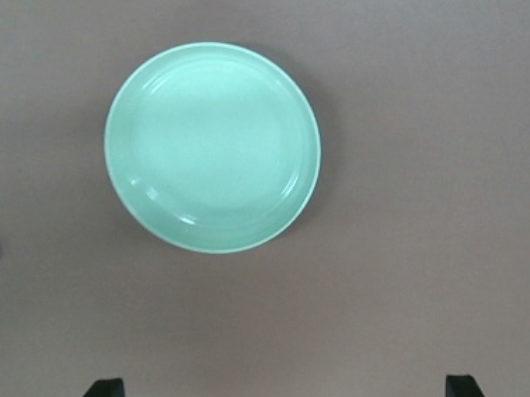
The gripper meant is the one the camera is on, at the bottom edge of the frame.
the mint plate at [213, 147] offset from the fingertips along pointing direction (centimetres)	37
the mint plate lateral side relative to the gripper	left
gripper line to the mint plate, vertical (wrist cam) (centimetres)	up: 6
